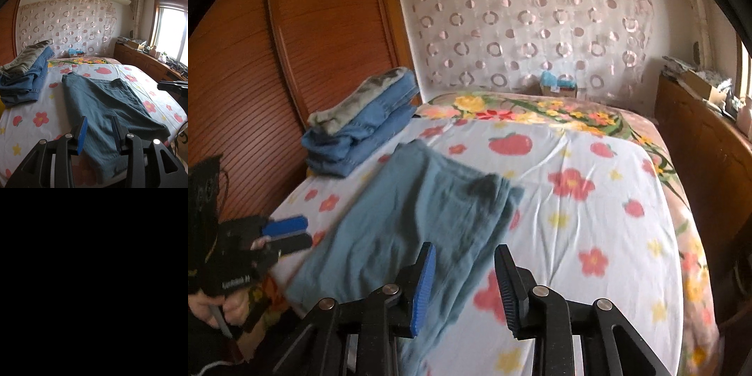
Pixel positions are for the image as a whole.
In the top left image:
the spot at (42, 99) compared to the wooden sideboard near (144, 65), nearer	The spot at (42, 99).
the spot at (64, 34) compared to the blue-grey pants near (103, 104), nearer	The blue-grey pants near (103, 104).
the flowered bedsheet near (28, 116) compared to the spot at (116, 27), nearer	The flowered bedsheet near (28, 116).
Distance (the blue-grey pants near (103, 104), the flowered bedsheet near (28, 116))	20 centimeters.
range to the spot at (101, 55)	207 centimeters.
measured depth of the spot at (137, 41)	154 centimeters.
